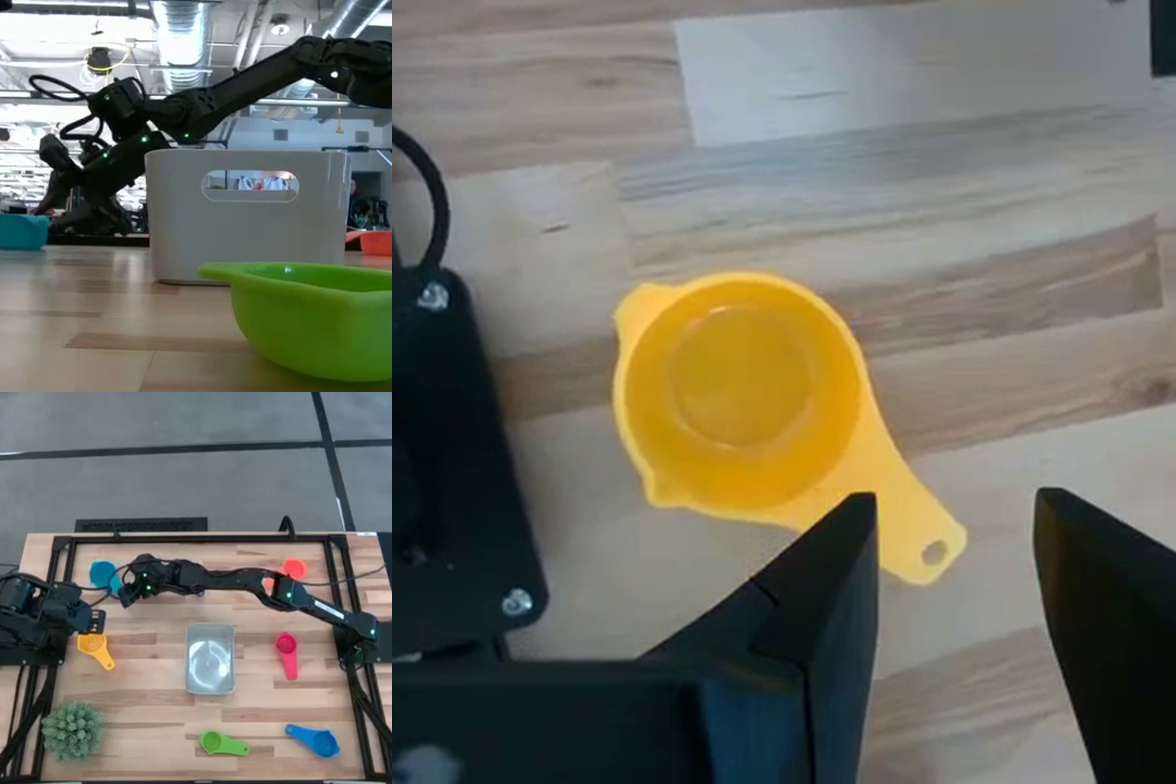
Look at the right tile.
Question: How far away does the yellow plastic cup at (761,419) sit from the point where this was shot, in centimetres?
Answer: Roughly 27.6 centimetres.

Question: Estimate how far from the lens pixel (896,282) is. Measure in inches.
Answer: Approximately 10.9 inches.

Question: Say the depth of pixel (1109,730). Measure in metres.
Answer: Estimated at 0.074 metres.

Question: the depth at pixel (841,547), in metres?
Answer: Pixel (841,547) sits about 0.083 metres away.

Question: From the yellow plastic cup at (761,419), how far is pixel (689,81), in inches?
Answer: Around 4.9 inches, point to point.

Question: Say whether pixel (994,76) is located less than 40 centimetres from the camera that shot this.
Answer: Yes

